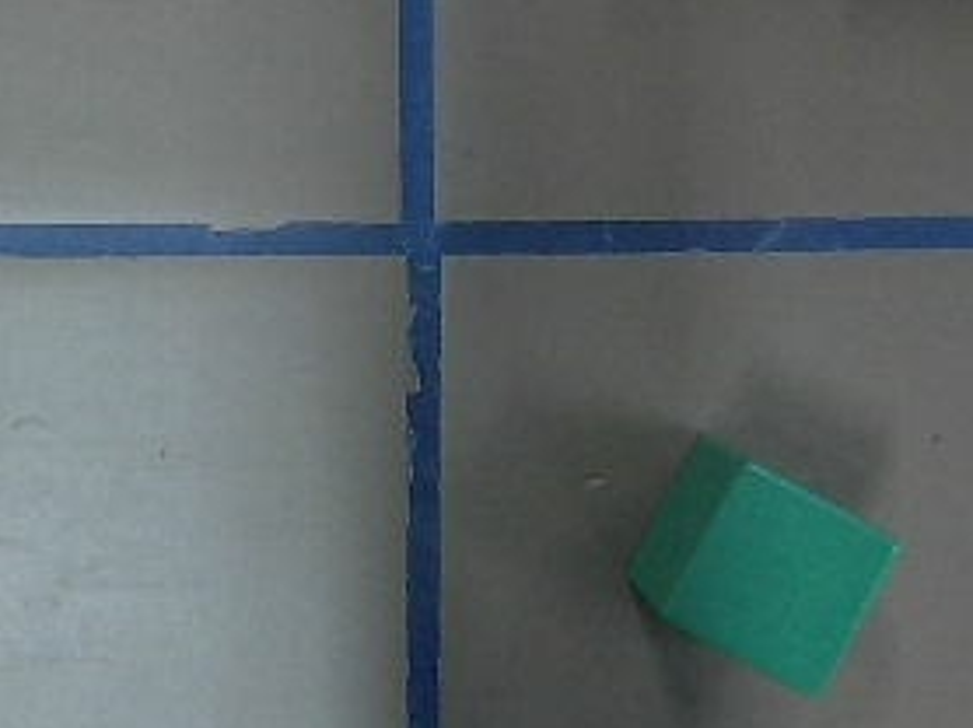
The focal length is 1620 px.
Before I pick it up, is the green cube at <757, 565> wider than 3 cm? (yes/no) yes
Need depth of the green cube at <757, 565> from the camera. 43.6 cm
